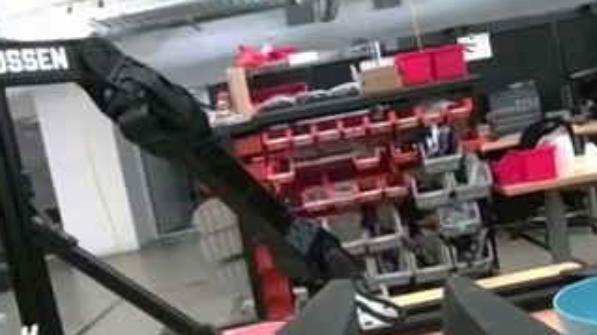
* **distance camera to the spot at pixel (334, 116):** 2.45 m
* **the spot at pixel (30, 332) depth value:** 0.74 m
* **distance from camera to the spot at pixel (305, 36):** 4.92 m
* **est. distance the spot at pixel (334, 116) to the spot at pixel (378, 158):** 0.25 m
